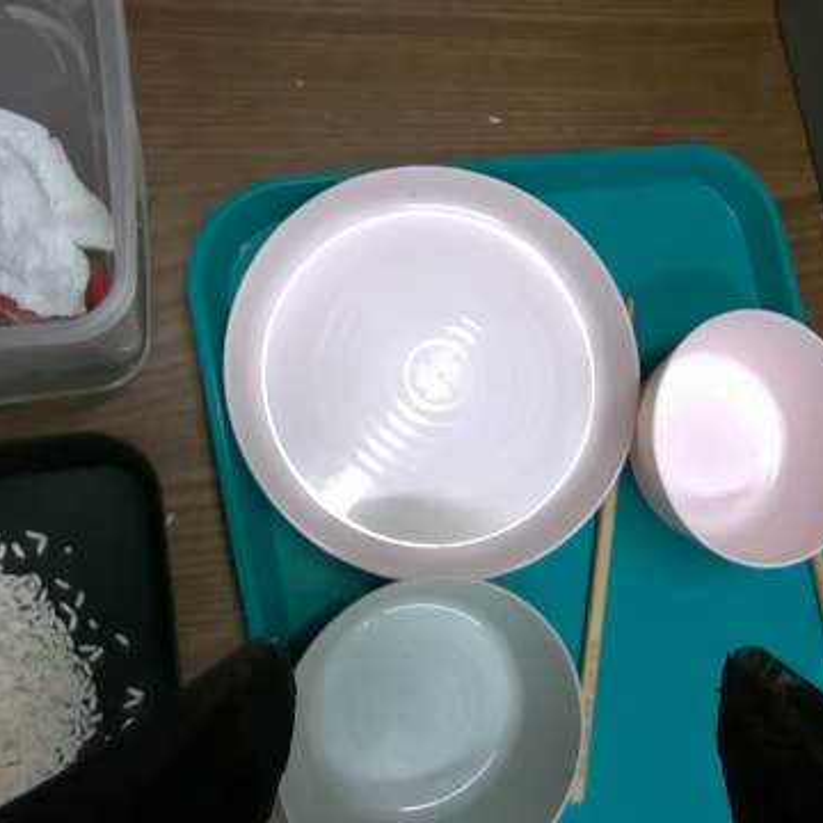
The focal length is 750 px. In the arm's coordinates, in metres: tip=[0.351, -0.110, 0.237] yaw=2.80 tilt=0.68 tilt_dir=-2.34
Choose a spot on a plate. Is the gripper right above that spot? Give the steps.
Plate: at (433, 362)
Going straight down, the gripper lands at: (330, 569)
Offset right in the picture ≈ 0.042 m
Offset up in the picture ≈ 0.094 m
Picture right, in the arm's axes = (cos(yaw), sin(yaw)) = (cos(2.80), sin(2.80)) = (-0.942, 0.335)
Picture up, in the arm's axes = (-sin(yaw), cos(yaw)) = (-0.335, -0.942)
Move = offset right × picture right + offset up × picture up = 0.042 × (-0.942, 0.335) + 0.094 × (-0.335, -0.942) = (-0.071, -0.074) m
Target = tip + move = (0.351, -0.110) + (-0.071, -0.074) = (0.280, -0.184) m
Distance to move = √((-0.071)² + (-0.074)²) = 0.103 m
Lined up (within 0.02 m)? 0.103 ≥ 0.02, so no
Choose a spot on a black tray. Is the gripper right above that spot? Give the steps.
Black tray: at (62, 488)
Going straight down, the gripper lands at: (330, 569)
Offset right in the picture ≈ -0.106 m
Offset up in the picture ≈ 0.031 m
Picture right, in the arm's axes = (cos(yaw), sin(yaw)) = (cos(2.80), sin(2.80)) = (-0.942, 0.335)
Picture up, in the arm's axes = (-sin(yaw), cos(yaw)) = (-0.335, -0.942)
Move = offset right × picture right + offset up × picture up = -0.106 × (-0.942, 0.335) + 0.031 × (-0.335, -0.942) = (0.089, -0.065) m
Target = tip + move = (0.351, -0.110) + (0.089, -0.065) = (0.440, -0.175) m
Distance to move = √(0.089² + (-0.065)²) = 0.110 m
Lined up (within 0.02 m)? 0.110 ≥ 0.02, so no
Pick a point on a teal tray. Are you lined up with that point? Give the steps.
Teal tray: at (673, 209)
Going straight down, the gripper lands at: (330, 569)
Offset right in the picture ≈ 0.171 m
Offset up in the picture ≈ 0.189 m
Picture right, in the arm's axes = (cos(yaw), sin(yaw)) = (cos(2.80), sin(2.80)) = (-0.942, 0.335)
Picture up, in the arm's axes = (-sin(yaw), cos(yaw)) = (-0.335, -0.942)
Move = offset right × picture right + offset up × picture up = 0.171 × (-0.942, 0.335) + 0.189 × (-0.335, -0.942) = (-0.224, -0.121) m
Target = tip + move = (0.351, -0.110) + (-0.224, -0.121) = (0.127, -0.231) m
Distance to move = √((-0.224)² + (-0.121)²) = 0.255 m
Lined up (within 0.02 m)? 0.255 ≥ 0.02, so no
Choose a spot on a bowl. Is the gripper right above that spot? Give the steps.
Bowl: at (748, 458)
Going straight down, the gripper lands at: (330, 569)
Offset right in the picture ≈ 0.209 m
Offset up in the picture ≈ 0.055 m
Picture right, in the arm's axes = (cos(yaw), sin(yaw)) = (cos(2.80), sin(2.80)) = (-0.942, 0.335)
Picture up, in the arm's axes = (-sin(yaw), cos(yaw)) = (-0.335, -0.942)
Move = offset right × picture right + offset up × picture up = 0.209 × (-0.942, 0.335) + 0.055 × (-0.335, -0.942) = (-0.215, 0.018) m
Target = tip + move = (0.351, -0.110) + (-0.215, 0.018) = (0.136, -0.092) m
Distance to move = √((-0.215)² + 0.018²) = 0.216 m
Lined up (within 0.02 m)? 0.216 ≥ 0.02, so no
